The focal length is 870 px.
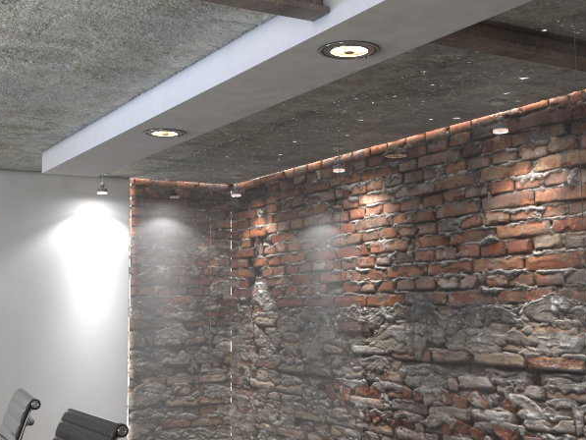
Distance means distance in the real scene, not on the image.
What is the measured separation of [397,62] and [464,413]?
1434 mm

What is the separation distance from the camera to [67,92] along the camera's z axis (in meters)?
4.05

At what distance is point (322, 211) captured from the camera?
172 inches

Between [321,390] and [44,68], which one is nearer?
[44,68]

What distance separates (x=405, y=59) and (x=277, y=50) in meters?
0.77

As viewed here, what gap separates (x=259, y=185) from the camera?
4.95 metres

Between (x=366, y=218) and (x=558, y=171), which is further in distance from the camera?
(x=366, y=218)

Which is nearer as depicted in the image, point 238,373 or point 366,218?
point 366,218

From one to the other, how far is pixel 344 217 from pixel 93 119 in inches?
58.2

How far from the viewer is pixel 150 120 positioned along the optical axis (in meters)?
4.02

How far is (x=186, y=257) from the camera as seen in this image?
19.0ft

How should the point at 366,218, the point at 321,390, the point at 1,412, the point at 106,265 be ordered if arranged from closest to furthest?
the point at 366,218 → the point at 321,390 → the point at 1,412 → the point at 106,265

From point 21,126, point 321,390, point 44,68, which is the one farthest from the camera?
point 21,126

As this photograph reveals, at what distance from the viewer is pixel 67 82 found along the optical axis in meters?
3.87

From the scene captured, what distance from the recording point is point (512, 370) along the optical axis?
3.19 m

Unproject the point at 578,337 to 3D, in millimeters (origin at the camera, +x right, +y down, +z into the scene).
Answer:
(962, 395, 2932)

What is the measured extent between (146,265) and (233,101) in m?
3.00

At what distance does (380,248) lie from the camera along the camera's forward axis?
154 inches

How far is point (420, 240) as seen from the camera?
12.1 ft

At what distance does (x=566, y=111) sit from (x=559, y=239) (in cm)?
44

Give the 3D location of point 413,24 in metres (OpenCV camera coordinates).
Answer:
(0.37, -0.60, 2.65)

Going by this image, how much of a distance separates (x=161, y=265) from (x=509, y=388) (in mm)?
3450

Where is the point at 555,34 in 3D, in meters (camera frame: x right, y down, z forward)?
(0.93, -0.66, 3.07)
